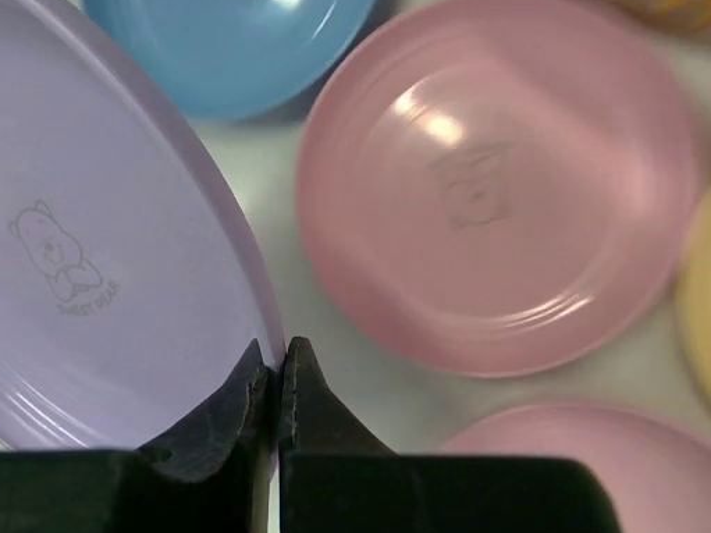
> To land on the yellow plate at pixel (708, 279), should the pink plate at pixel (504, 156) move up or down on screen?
down
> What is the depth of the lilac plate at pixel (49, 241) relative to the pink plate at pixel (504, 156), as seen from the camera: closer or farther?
closer
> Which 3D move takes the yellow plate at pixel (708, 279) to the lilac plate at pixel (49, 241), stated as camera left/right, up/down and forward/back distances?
11.6 inches left, 0.5 inches up, 4.2 inches back
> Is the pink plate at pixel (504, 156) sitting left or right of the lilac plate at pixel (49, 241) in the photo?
right
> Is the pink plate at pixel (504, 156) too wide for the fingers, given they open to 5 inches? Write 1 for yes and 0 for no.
1
